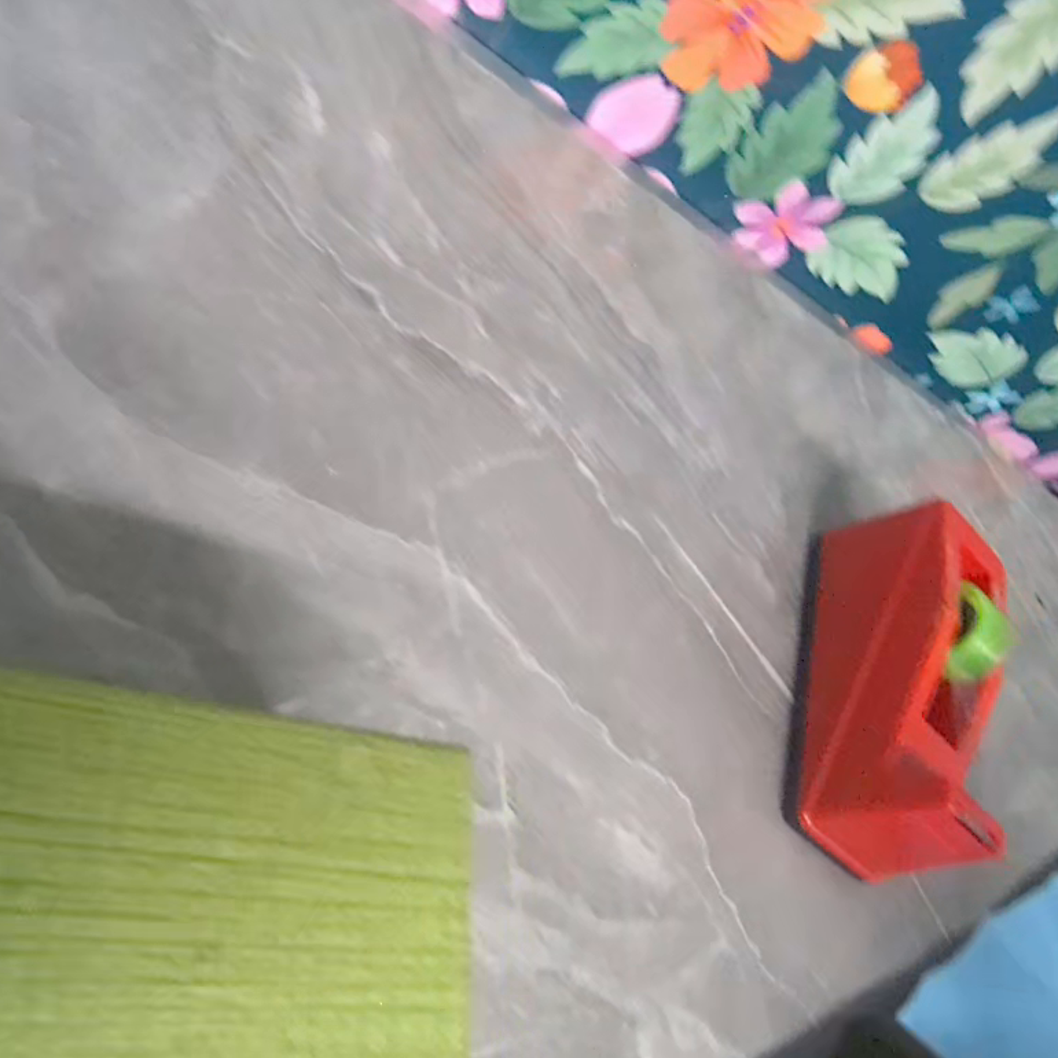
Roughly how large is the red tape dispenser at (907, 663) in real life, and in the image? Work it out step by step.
Real size ≈ 15.5 cm
Endpoints: (899, 872), (913, 509)
Size in the image = √((913 - 899)² + (872 - 509)²) = 363 px
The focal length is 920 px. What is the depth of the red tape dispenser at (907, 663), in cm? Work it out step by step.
Distance = focal length · real size / size in the image = 920 · 15.5 / 363 = 39.3 cm
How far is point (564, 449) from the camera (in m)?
0.383
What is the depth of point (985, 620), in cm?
40.3
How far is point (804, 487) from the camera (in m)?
0.494
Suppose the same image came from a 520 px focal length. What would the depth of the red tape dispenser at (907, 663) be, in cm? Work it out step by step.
Distance = focal length · real size / size in the image = 520 · 15.5 / 363 = 22.2 cm
